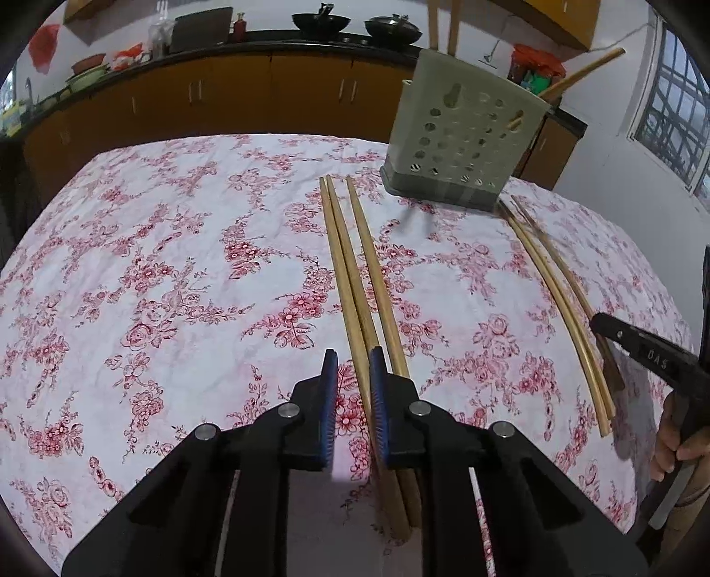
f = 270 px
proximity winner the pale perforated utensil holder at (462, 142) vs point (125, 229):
point (125, 229)
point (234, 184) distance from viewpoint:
9 inches
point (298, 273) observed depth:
7 inches
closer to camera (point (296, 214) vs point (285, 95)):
point (296, 214)
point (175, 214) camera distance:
7 inches
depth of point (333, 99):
43 inches
